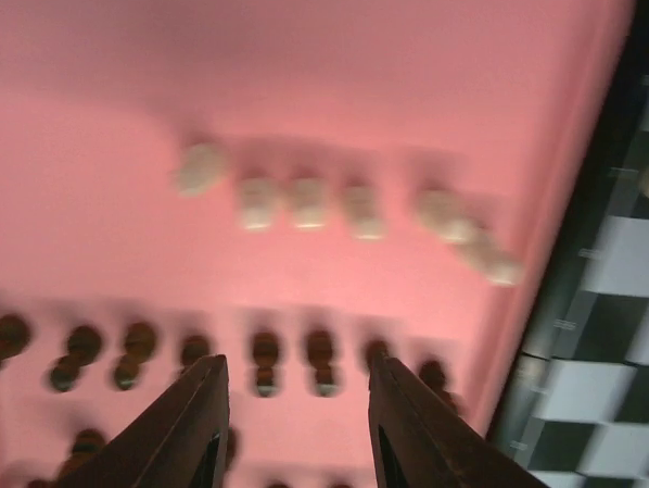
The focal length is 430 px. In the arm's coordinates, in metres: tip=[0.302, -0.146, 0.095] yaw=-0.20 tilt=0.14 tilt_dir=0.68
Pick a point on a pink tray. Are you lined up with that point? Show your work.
Pink tray: pixel (399, 77)
Going straight down, the gripper lands at: (283, 252)
Error right in the picture: about 0.042 m
Error up in the picture: about 0.066 m
Picture right, in the arm's axes = (cos(yaw), sin(yaw)) = (cos(-0.20), sin(-0.20)) = (0.980, -0.199)
Picture up, in the arm's axes = (-sin(yaw), cos(yaw)) = (0.199, 0.980)
Move = error right * picture right + error up * picture up = 0.042 * (0.980, -0.199) + 0.066 * (0.199, 0.980) = (0.054, 0.056) m
Target = tip + move = (0.302, -0.146) + (0.054, 0.056) = (0.356, -0.090) m
Distance to move = sqrt(0.054^2 + 0.056^2) = 0.078 m
Lined up (within 0.02 m)? 0.078 >= 0.02, so no
